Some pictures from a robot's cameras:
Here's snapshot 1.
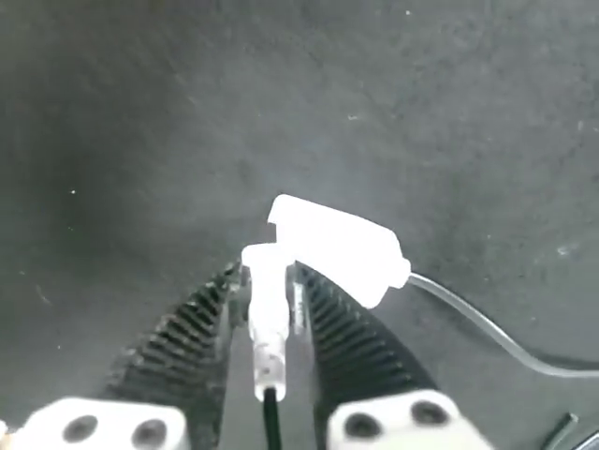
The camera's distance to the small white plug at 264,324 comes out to 0.12 meters.
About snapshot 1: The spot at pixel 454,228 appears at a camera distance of 0.17 meters.
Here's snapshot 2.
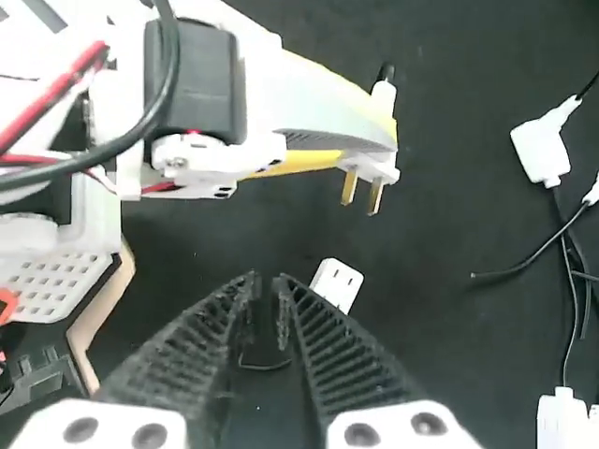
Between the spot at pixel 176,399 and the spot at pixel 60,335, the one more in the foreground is the spot at pixel 176,399.
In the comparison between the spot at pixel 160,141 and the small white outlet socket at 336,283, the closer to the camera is the spot at pixel 160,141.
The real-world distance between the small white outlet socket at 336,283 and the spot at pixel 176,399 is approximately 0.24 meters.
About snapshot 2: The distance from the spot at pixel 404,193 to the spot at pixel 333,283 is 0.09 meters.
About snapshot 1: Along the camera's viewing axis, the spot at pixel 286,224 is 0.16 meters out.
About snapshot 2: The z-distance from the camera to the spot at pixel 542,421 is 0.31 meters.
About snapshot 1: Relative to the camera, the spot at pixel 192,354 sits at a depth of 0.09 meters.
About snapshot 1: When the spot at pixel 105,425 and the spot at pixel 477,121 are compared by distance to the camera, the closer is the spot at pixel 105,425.
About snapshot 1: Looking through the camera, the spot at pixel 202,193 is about 0.16 meters away.
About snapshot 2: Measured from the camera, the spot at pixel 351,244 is 0.32 meters away.
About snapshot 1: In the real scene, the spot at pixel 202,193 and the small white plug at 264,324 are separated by 0.06 meters, point to point.
